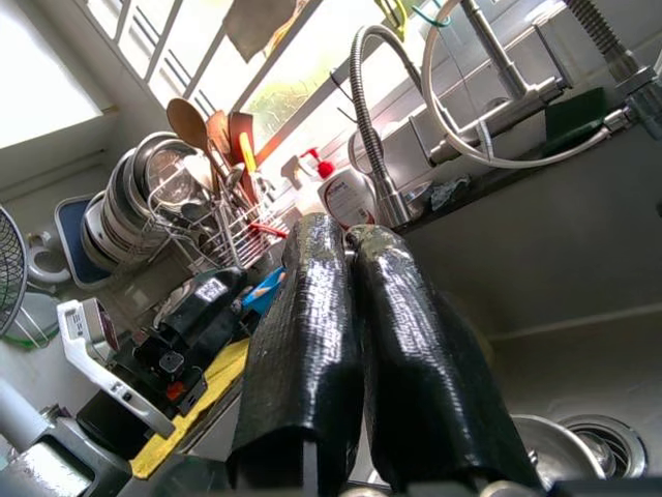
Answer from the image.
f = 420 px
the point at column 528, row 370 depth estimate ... 21.7 inches
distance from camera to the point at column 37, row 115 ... 35.6 inches
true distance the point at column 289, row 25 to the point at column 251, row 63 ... 5.7 inches
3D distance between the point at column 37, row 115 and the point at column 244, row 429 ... 43.7 inches
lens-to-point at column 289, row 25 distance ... 26.2 inches
